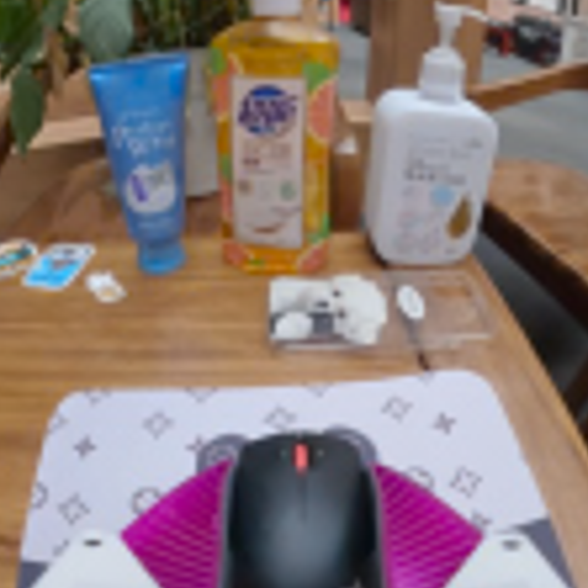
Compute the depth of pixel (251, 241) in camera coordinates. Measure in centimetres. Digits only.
33.0
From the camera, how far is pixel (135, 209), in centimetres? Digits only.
31.3
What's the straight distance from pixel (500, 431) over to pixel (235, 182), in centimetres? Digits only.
22.7
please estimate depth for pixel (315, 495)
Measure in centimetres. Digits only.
12.3
